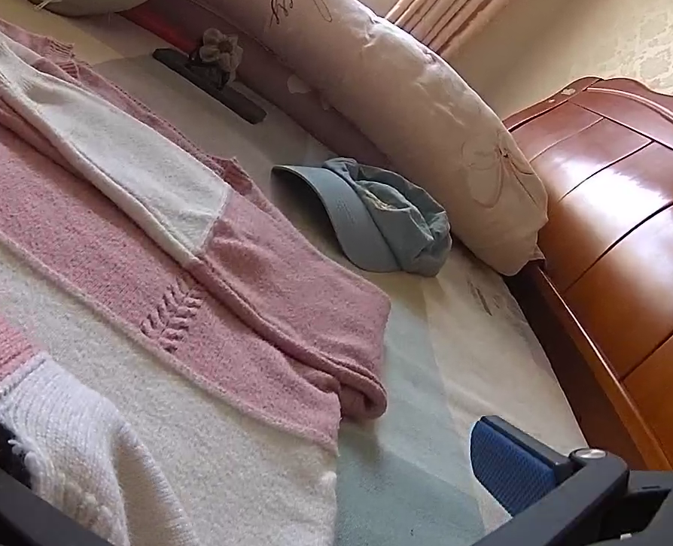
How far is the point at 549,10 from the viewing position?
7.617 feet

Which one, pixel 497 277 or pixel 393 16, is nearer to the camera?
pixel 497 277

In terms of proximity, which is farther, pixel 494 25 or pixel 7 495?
pixel 494 25

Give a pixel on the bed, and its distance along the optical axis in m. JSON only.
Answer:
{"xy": [433, 374], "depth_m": 0.474}

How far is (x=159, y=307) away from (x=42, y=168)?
0.12m

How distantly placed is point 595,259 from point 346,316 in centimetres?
72.2

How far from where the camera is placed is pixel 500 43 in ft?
7.84

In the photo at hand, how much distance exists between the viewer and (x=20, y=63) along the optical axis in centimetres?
34.5

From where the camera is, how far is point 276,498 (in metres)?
0.23

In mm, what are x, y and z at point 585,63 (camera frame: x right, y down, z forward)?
(928, -772, 1832)

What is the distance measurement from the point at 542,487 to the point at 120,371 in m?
0.18

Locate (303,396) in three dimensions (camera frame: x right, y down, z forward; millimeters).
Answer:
(-17, 65, 289)

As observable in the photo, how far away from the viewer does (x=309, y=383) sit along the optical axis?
30.2cm

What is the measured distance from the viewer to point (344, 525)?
9.81 inches

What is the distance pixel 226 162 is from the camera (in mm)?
487

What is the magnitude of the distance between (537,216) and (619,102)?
0.69m

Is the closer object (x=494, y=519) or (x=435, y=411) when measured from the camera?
(x=494, y=519)

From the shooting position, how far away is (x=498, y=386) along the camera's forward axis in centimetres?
56.5
